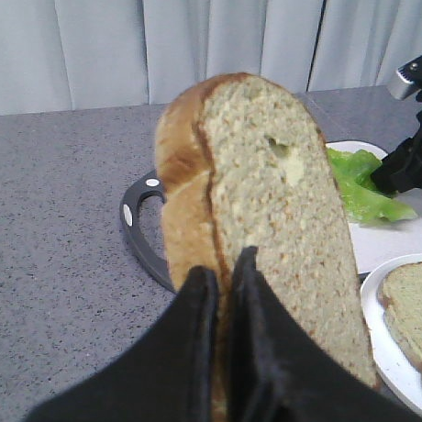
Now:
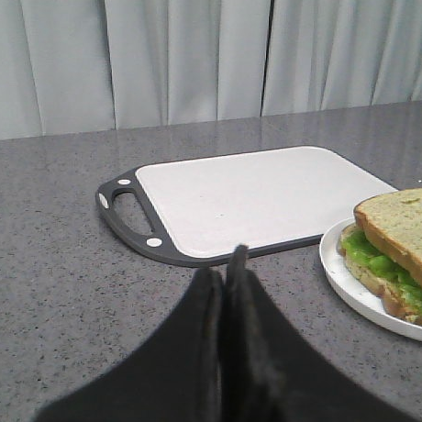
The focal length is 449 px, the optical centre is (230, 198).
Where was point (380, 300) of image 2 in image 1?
[420, 376]
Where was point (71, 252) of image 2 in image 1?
[91, 276]
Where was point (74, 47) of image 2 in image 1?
[106, 15]
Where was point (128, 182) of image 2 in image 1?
[157, 183]
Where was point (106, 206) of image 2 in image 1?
[130, 223]
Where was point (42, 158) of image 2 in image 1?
[70, 141]
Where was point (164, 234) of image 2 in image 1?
hidden
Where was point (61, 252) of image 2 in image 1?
[80, 276]
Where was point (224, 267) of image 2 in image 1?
hidden
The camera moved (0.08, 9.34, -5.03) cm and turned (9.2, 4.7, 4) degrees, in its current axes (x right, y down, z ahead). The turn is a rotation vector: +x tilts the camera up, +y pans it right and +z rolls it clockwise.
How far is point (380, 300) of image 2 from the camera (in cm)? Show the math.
In image 1: (420, 376)
Lens distortion: small
Without the rotation = (420, 376) rotated by (-9.2, -4.7, -4) degrees = (406, 444)
Parallax in y = 444 − 300 = 144 px
Pixels from centre = 444 − 198 = 246 px
Depth = (focal length × move down − pixels from centre × move ahead) / parallax = (449 × 9.34 − 246 × (-5.03)) / 144 = (4193.66 − (-1237.38)) / 144 = 5431.04 / 144 = 37.7 cm
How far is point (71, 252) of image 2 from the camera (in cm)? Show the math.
In image 1: (91, 276)
Lens distortion: small
Without the rotation = (91, 276) rotated by (-9.2, -4.7, -4) degrees = (51, 368)
Parallax in y = 368 − 252 = 116 px
Pixels from centre = 368 − 198 = 170 px
Depth = (focal length × move down − pixels from centre × move ahead) / parallax = (449 × 9.34 − 170 × (-5.03)) / 116 = (4193.66 − (-855.1)) / 116 = 5048.76 / 116 = 43.5 cm
